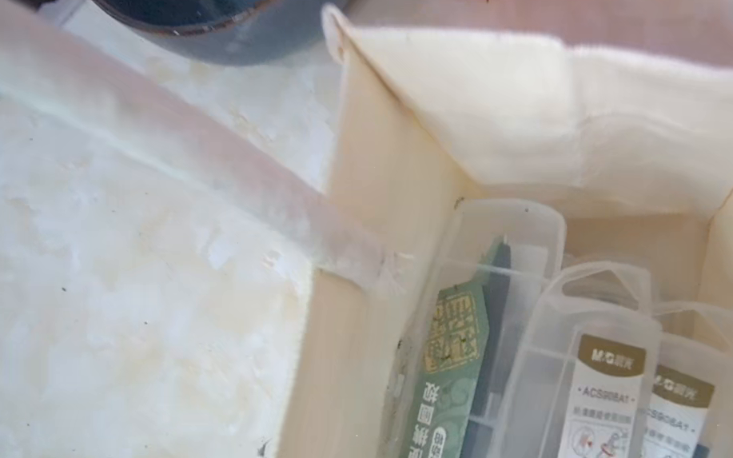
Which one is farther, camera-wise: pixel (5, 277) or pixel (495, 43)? pixel (5, 277)
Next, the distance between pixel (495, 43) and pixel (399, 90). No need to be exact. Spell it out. four centimetres
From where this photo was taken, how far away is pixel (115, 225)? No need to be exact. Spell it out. thirty-four centimetres
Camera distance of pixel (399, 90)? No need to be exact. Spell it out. fifteen centimetres
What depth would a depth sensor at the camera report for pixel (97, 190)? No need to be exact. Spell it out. thirty-five centimetres
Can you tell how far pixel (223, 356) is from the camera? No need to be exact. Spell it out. twenty-nine centimetres
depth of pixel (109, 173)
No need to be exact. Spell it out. thirty-five centimetres
